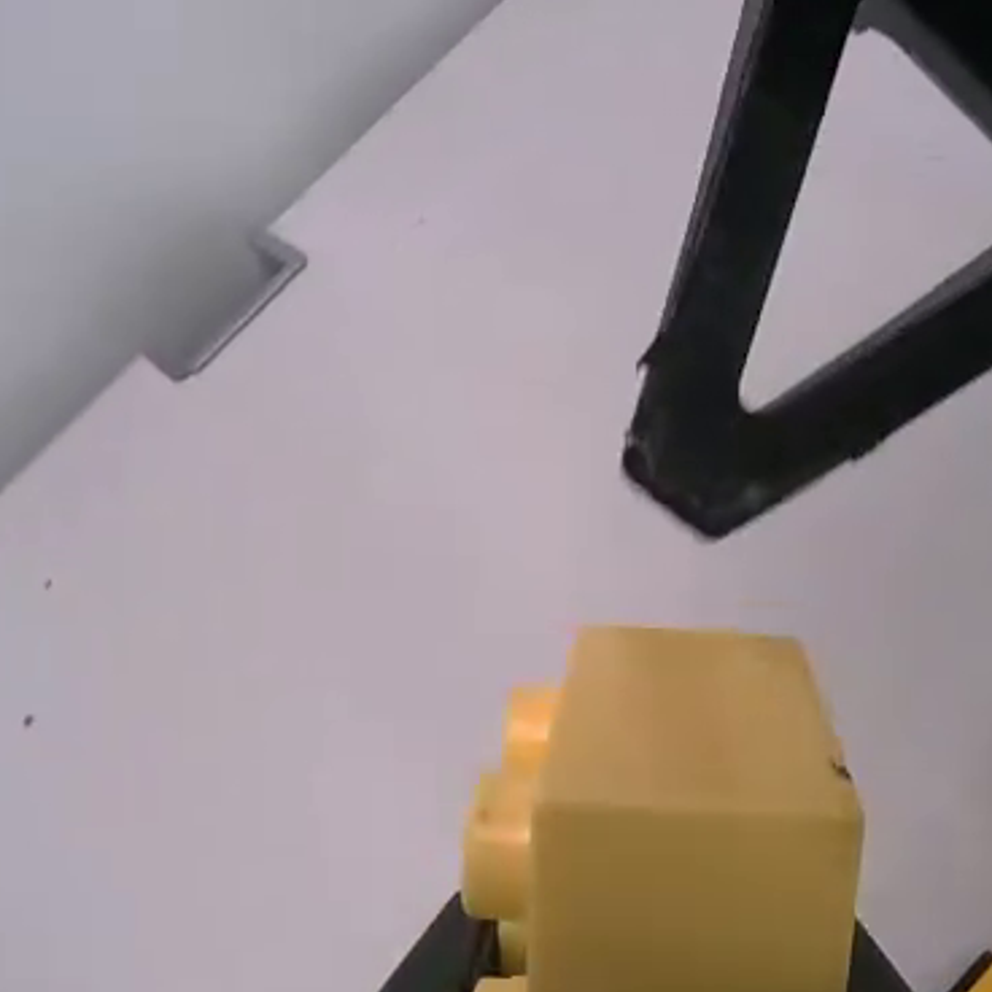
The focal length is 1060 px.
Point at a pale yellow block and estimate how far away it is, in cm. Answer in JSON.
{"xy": [696, 815], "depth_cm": 6.2}
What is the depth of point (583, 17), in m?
0.408
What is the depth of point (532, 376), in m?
0.333
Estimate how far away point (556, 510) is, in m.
0.307
